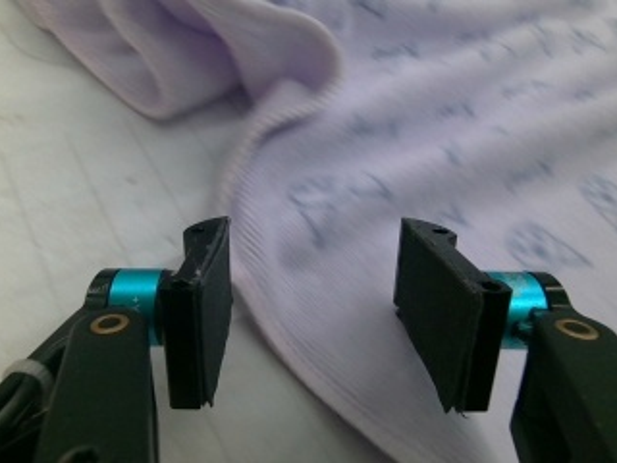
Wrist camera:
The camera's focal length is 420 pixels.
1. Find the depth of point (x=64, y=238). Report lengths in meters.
Around 0.111 meters
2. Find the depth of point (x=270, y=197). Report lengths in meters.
Around 0.125 meters
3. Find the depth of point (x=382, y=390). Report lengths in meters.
Around 0.111 meters
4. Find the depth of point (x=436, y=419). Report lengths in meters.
Around 0.111 meters
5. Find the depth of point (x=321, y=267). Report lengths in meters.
Around 0.127 meters
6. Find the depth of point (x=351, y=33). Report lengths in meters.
Around 0.193 meters
